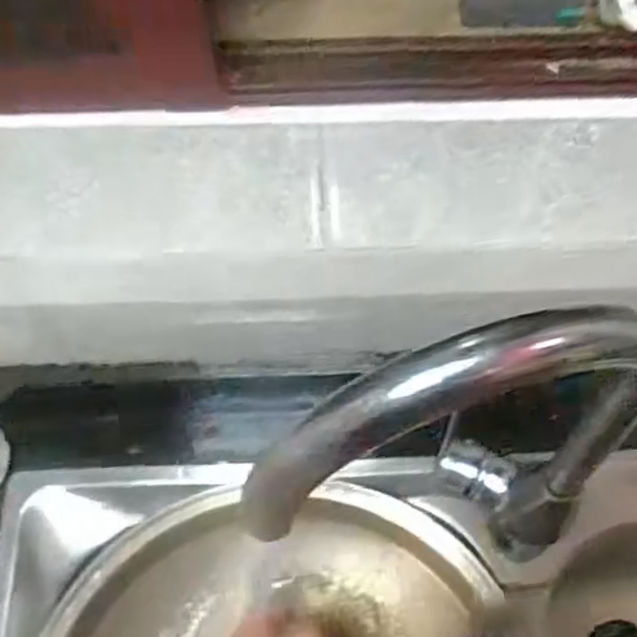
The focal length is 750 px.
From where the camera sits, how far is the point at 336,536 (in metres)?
0.618

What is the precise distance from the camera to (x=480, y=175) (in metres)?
0.496

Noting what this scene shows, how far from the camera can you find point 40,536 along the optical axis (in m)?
0.568

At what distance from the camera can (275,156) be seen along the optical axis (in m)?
0.510

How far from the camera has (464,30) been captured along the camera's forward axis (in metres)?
0.625

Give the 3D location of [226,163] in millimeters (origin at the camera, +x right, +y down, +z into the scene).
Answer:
(-57, -96, 514)

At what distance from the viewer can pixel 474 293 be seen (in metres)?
0.484

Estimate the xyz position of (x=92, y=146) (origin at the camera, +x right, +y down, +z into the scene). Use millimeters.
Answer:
(-141, -104, 517)

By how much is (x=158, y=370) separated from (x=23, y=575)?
0.600 feet

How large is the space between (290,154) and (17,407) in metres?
0.300

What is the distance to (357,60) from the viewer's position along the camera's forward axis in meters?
0.611

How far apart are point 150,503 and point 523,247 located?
34.8 cm

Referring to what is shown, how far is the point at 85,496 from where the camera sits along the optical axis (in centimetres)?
58.3

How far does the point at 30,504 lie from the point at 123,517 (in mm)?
68

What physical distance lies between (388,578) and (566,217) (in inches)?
12.68

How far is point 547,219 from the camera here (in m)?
0.482

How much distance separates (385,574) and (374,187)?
0.315m

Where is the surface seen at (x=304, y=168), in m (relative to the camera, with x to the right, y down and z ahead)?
(-0.006, -0.092, 0.504)
